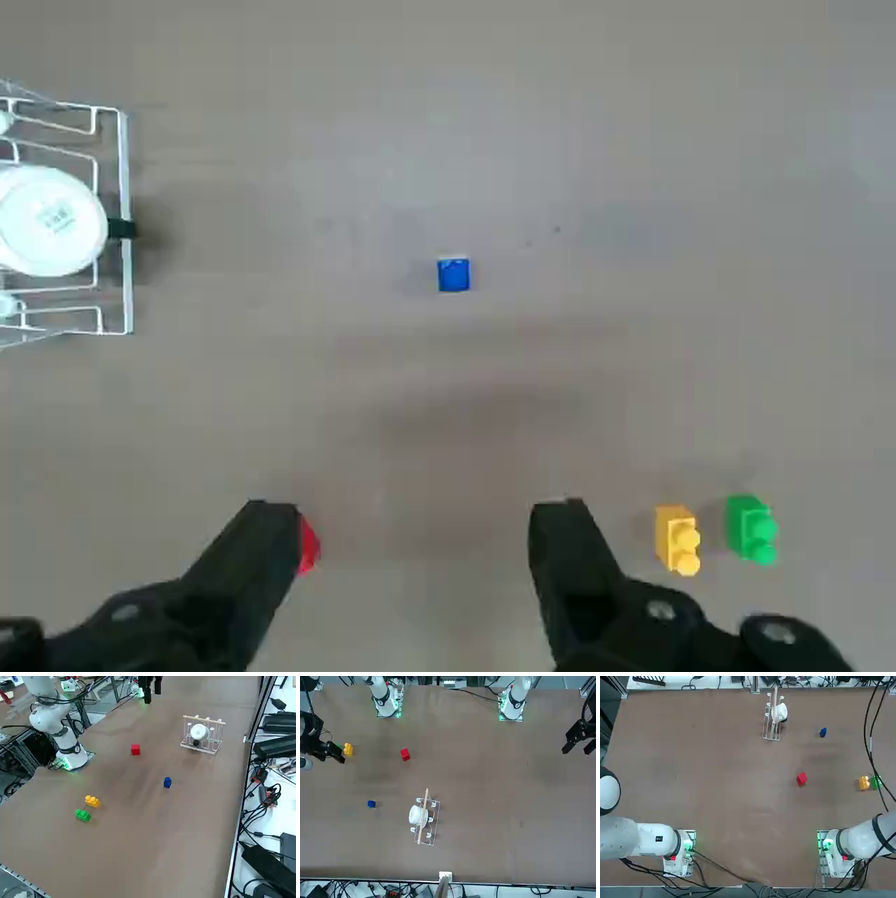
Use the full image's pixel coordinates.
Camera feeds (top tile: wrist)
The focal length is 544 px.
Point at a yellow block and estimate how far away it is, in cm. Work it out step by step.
Pixel: (678, 542)
Edges: (677, 504), (677, 573)
Size in pixels = 573 - 504 = 69 px
Real size ~ 7.5 cm
Depth = focal length * real size / size in pixels = 544 * 7.5 / 69 = 59.1 cm
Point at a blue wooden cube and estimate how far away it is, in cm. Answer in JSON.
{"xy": [454, 275], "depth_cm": 53.2}
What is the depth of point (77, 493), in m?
0.606
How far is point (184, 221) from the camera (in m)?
0.563
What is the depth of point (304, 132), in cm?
55.3
